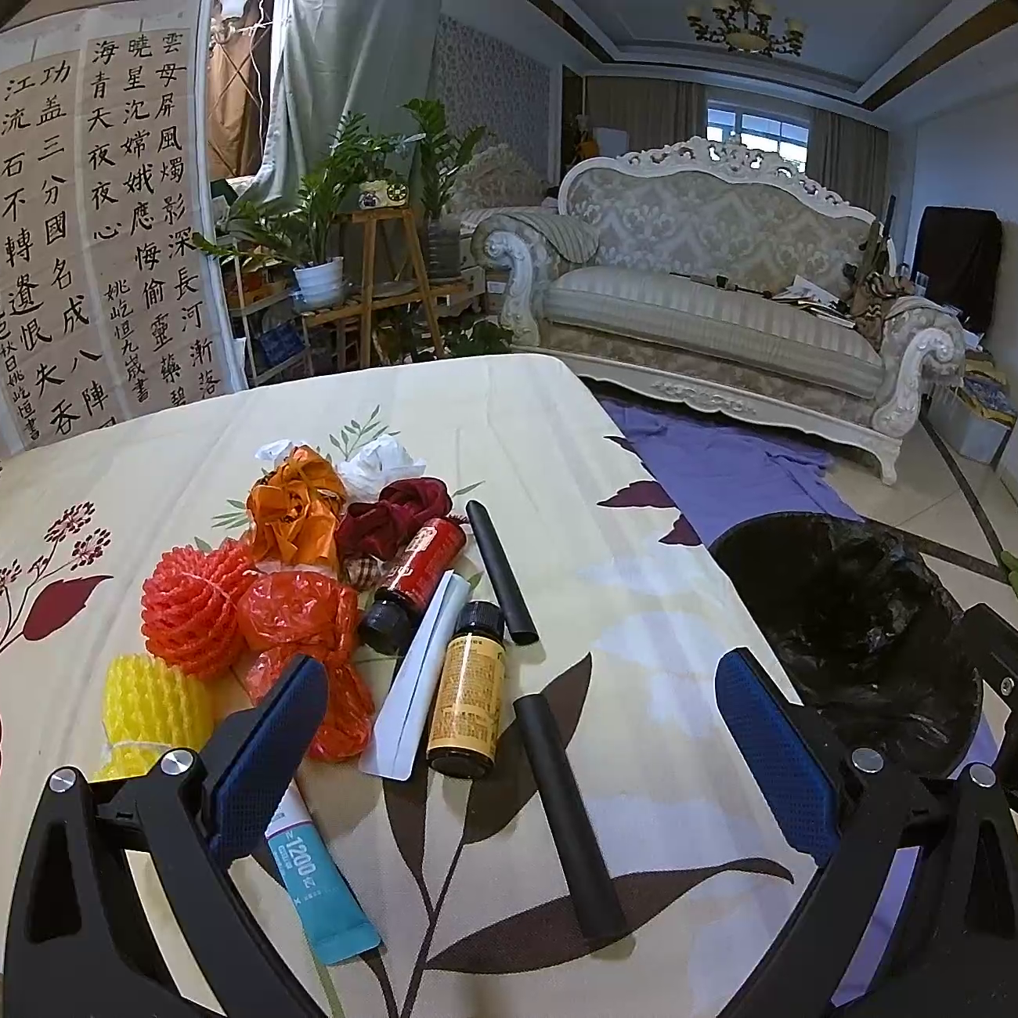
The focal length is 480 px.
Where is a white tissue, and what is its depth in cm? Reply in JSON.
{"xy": [380, 461], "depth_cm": 25.7}
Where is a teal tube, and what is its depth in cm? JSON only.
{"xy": [315, 896], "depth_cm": 11.0}
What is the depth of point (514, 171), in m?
3.124
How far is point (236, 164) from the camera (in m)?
1.652
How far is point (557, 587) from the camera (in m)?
0.228
